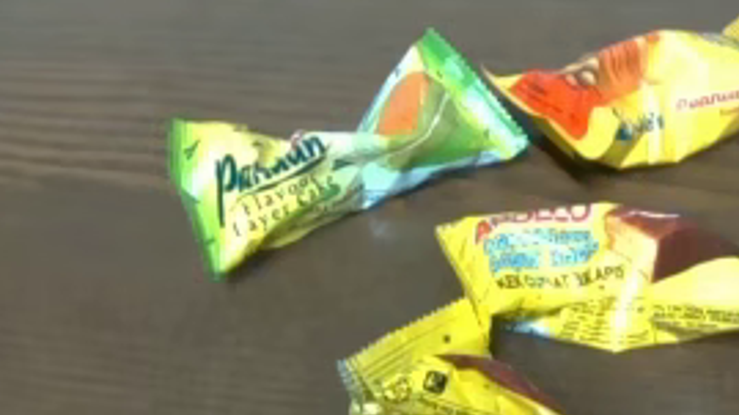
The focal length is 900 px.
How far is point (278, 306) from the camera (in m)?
0.293
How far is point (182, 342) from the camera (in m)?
0.285
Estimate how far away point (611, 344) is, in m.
0.271
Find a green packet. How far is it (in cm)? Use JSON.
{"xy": [265, 185], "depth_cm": 29.3}
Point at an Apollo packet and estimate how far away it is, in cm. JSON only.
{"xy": [608, 276], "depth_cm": 26.5}
